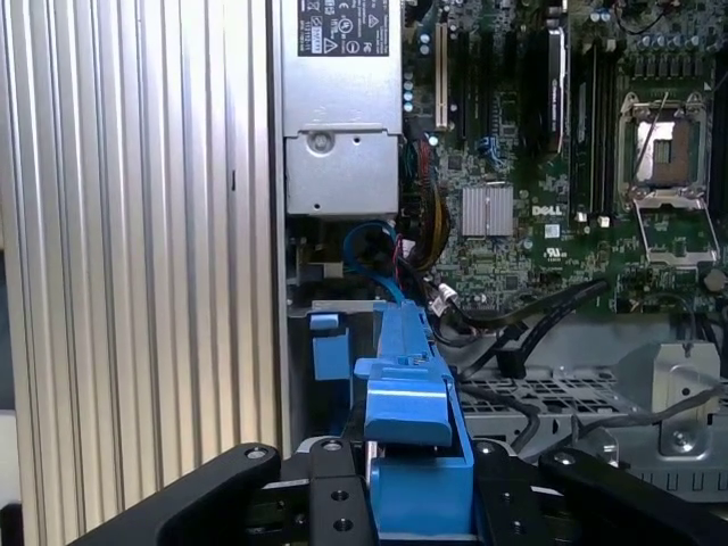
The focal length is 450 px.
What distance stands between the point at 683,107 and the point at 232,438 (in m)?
0.505

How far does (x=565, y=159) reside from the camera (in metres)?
0.389

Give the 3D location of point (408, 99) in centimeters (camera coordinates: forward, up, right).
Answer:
(37.7, 15.0, 3.7)

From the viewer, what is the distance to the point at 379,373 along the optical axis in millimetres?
126

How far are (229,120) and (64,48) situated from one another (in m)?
0.161

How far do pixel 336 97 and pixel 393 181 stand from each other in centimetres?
5.5

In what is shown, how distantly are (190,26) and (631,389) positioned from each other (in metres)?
0.486

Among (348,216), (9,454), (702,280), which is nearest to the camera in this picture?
(348,216)

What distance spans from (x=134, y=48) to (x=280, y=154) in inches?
10.47

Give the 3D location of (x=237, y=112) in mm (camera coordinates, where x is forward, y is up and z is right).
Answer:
(410, 152, -117)

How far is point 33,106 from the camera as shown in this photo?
1.336ft

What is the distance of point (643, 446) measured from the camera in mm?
329

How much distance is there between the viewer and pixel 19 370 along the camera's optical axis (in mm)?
426

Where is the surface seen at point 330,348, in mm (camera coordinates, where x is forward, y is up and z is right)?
(267, -42, -20)

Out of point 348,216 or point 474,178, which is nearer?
point 348,216

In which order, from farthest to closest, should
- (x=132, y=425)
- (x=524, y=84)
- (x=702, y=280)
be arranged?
1. (x=132, y=425)
2. (x=702, y=280)
3. (x=524, y=84)

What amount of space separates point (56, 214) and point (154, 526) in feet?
1.406

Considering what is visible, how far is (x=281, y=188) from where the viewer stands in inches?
9.67

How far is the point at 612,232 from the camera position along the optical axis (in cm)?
39.5

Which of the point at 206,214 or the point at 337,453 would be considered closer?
the point at 337,453

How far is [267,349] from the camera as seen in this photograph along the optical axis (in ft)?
1.402

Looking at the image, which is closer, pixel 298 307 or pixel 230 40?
pixel 298 307

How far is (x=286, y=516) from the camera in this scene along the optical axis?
0.103m
